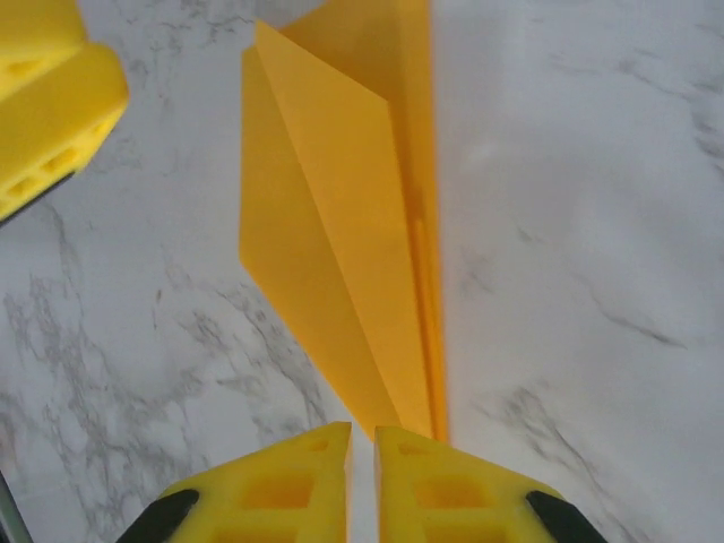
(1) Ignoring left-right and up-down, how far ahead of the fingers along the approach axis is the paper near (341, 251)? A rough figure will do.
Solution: 8 centimeters.
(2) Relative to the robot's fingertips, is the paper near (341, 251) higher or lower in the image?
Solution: Higher.
